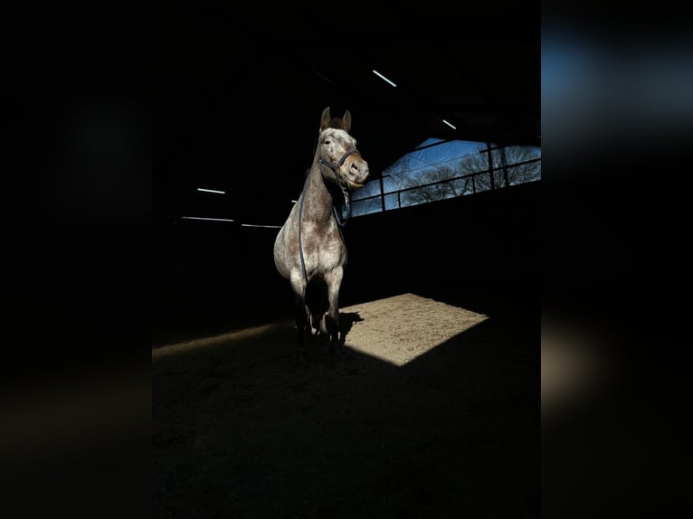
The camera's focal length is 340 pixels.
how wide is the gray roan horse at (321, 230), more than 3.2 feet? Yes or no?
No
real length of the gray roan horse at (321, 230) (feet)? No need to be exact.
7 feet
Let me know the depth of the gray roan horse at (321, 230). Report lengths in feet. No need to be exact.
10 feet
